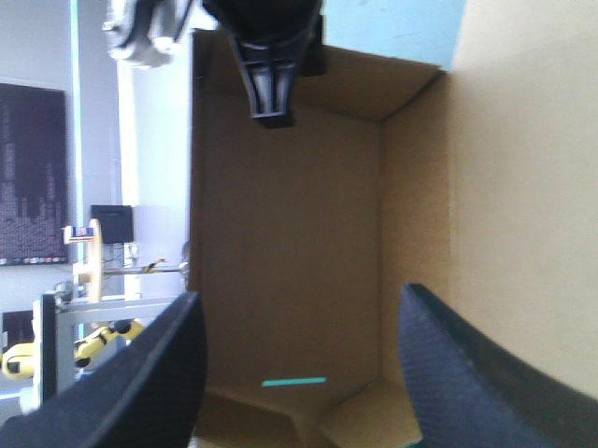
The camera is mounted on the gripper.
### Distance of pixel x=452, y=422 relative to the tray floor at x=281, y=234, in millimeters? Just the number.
302

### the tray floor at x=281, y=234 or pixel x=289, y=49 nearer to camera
pixel x=289, y=49

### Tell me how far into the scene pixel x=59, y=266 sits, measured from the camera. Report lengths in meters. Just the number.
3.769

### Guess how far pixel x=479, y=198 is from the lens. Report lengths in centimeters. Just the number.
37.2

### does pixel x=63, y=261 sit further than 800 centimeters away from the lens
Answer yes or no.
No

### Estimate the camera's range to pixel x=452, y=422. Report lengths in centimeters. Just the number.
8.4

